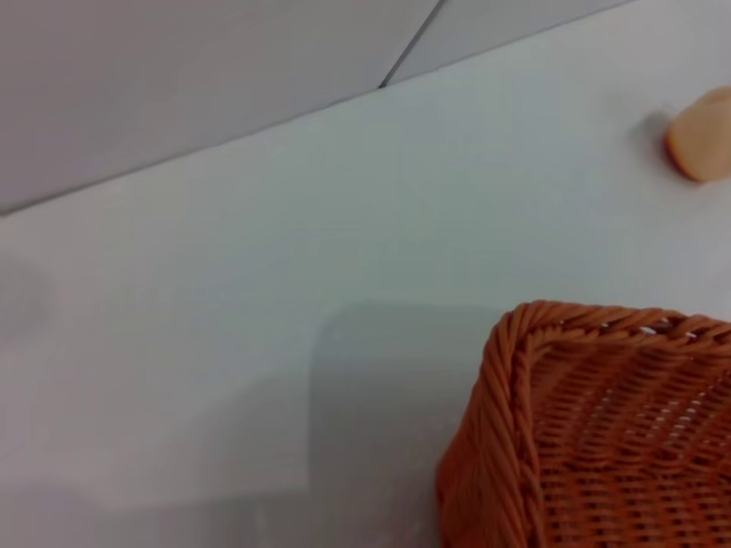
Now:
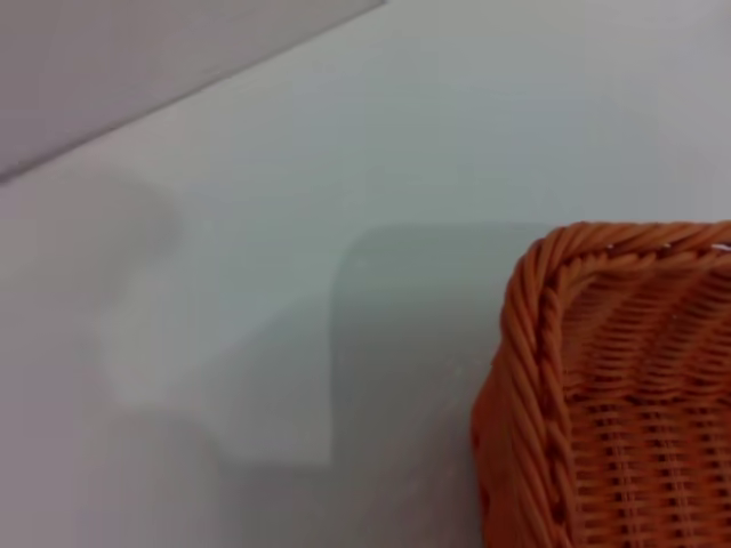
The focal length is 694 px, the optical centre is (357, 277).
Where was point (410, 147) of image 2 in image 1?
[379, 237]
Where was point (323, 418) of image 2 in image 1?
[294, 476]
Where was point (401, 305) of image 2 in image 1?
[368, 375]
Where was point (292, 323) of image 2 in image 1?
[270, 386]
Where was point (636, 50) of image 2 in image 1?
[569, 171]
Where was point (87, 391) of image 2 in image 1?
[77, 438]
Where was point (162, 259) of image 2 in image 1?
[155, 320]
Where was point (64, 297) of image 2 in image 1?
[62, 349]
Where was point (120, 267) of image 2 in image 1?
[116, 325]
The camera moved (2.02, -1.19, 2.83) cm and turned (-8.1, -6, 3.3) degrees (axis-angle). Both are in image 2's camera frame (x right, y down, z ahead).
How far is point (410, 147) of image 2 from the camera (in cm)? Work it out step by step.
In image 1: (379, 237)
Lens distortion: small
Corrected for the turn = (379, 237) rotated by (8.1, 6, -3.3) degrees = (448, 133)
Disparity in x = 448 - 410 = 38 px
Pixels from centre = 448 - 357 = 91 px
Depth = (focal length * move right - pixels from centre * move ahead) / disparity = (694 * 2.02 - 91 * 2.83) / 38 = (1401.88 - 257.53) / 38 = 1144.35 / 38 = 30.1 cm
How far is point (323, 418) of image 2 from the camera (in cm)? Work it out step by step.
In image 1: (294, 476)
Lens distortion: small
Corrected for the turn = (294, 476) rotated by (8.1, 6, -3.3) degrees = (376, 374)
Disparity in x = 376 - 323 = 53 px
Pixels from centre = 376 - 357 = 19 px
Depth = (focal length * move right - pixels from centre * move ahead) / disparity = (694 * 2.02 - 19 * 2.83) / 53 = (1401.88 - 53.77) / 53 = 1348.11 / 53 = 25.4 cm
